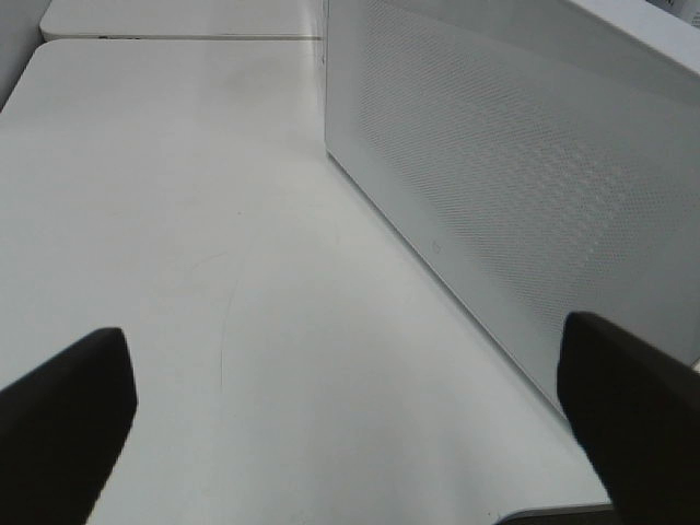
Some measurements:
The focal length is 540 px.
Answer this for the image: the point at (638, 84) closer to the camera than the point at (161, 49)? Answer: Yes
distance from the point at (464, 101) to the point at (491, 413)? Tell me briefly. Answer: Somewhere around 214 mm.
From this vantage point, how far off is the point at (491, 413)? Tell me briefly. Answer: Around 378 mm.
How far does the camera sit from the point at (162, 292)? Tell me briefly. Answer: It's 431 mm away.
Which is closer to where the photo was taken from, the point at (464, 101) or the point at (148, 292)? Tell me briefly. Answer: The point at (464, 101) is nearer the lens.
